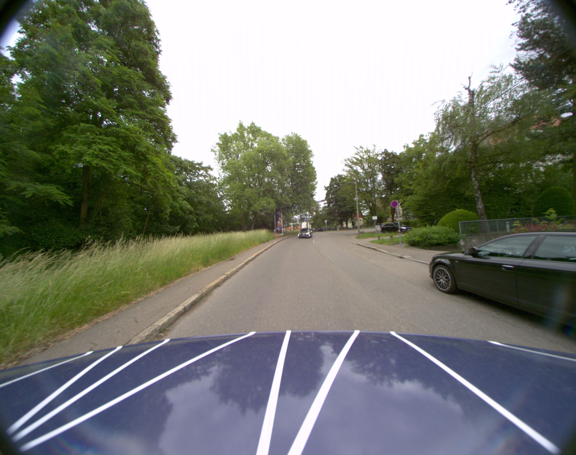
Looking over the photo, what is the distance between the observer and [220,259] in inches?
370

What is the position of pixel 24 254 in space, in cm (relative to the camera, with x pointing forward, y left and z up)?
(777, 1016, -95)

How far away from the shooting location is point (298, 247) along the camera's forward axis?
1628 cm

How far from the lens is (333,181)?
202 ft

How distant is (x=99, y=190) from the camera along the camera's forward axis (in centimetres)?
977

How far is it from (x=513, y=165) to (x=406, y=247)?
478 inches

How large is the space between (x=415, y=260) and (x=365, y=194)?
29099 mm

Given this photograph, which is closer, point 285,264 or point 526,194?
point 285,264

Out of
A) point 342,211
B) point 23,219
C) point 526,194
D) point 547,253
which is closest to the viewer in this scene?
point 547,253

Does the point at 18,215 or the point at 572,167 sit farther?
the point at 572,167

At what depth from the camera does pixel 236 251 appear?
40.4 feet

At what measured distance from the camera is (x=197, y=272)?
7.27 m

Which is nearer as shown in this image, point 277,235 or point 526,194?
point 526,194

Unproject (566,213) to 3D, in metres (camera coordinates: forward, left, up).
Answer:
(13.76, -18.87, 1.08)

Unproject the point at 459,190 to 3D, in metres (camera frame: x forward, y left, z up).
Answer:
(16.33, -13.78, 3.18)

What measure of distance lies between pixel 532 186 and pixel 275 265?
23.9m

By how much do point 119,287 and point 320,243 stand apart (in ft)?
52.2

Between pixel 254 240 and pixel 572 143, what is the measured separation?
23.7 meters

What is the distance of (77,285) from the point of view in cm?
358

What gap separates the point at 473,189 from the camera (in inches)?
562

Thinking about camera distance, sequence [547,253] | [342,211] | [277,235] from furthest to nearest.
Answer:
1. [342,211]
2. [277,235]
3. [547,253]

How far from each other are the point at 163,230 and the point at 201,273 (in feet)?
60.4

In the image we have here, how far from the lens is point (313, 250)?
13837mm
